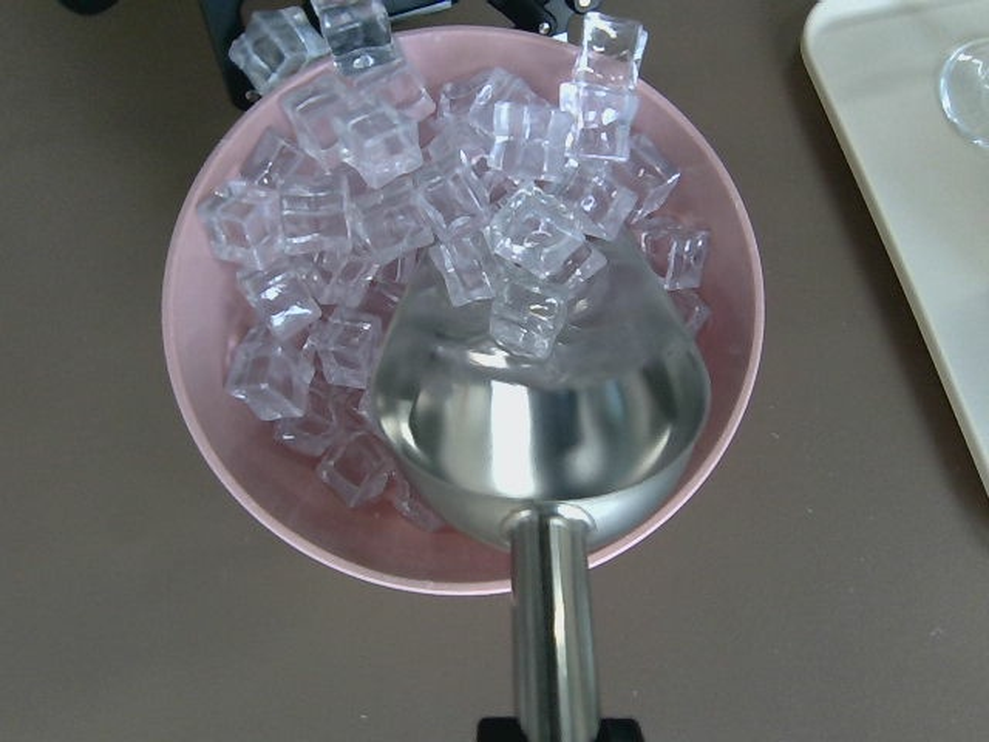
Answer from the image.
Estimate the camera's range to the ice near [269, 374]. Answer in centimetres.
~25.8 centimetres.

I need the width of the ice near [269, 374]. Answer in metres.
~0.031 metres.

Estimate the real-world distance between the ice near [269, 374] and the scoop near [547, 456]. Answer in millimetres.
~146 millimetres.

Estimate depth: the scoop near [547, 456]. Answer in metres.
~0.147 metres.

